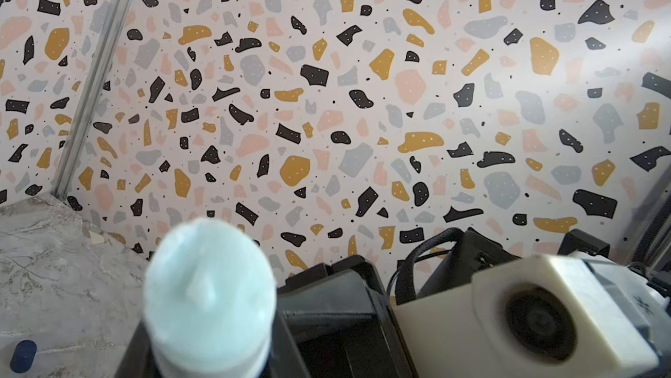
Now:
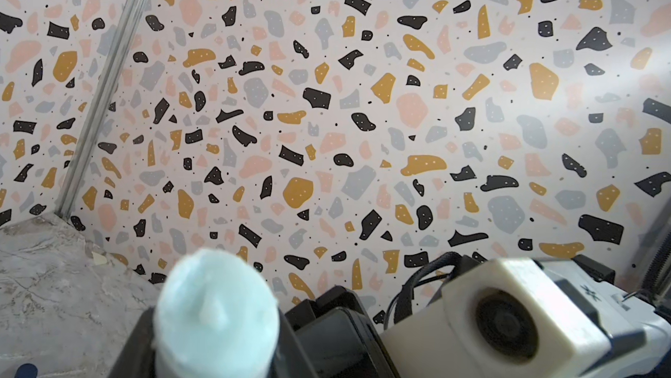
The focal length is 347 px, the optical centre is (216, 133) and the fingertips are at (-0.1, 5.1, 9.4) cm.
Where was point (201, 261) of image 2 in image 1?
[196, 231]
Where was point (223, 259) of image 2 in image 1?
[220, 230]
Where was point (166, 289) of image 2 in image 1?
[156, 259]
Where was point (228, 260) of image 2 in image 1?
[226, 232]
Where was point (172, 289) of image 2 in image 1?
[162, 260]
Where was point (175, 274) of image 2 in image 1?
[166, 244]
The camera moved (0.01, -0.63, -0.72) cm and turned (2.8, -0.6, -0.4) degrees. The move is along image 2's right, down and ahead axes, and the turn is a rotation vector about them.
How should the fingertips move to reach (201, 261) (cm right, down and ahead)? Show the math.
In image 1: (196, 231)
Lens distortion: small, but non-square pixels can throw off triangulation
Estimated depth ≈ 8.0 cm
Right of the camera ≈ -0.3 cm
Down from the camera ≈ 2.7 cm
From the fingertips = (right, down, depth) - fingertips = (-0.3, 2.7, 8.0) - (-0.1, 5.1, 9.4) = (-0.2, -2.4, -1.4) cm
If I closed now, would that point be between the fingertips? no
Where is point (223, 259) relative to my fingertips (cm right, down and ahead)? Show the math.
In image 1: (220, 230)
Lens distortion: small, but non-square pixels can throw off triangulation
Estimated depth ≈ 8.0 cm
Right of the camera ≈ 0.2 cm
Down from the camera ≈ 2.7 cm
From the fingertips = (right, down, depth) - fingertips = (0.2, 2.7, 8.0) - (-0.1, 5.1, 9.4) = (0.3, -2.4, -1.4) cm
If I closed now, would that point be between the fingertips? no
